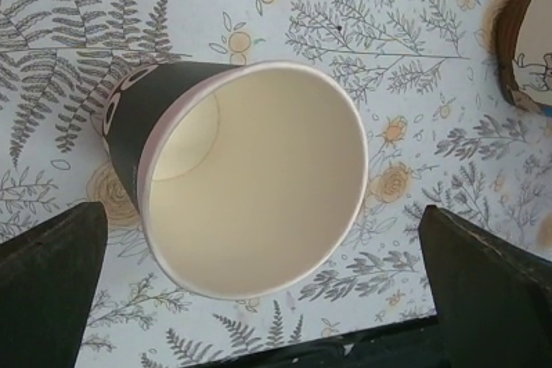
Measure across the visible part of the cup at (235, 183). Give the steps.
Real size ≈ 8.2 cm
Endpoints: (235, 65), (235, 298)
Size in the image = 298 - 65 = 233 px
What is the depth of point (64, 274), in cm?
11.9
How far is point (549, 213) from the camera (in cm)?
49.5
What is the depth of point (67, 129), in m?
0.256
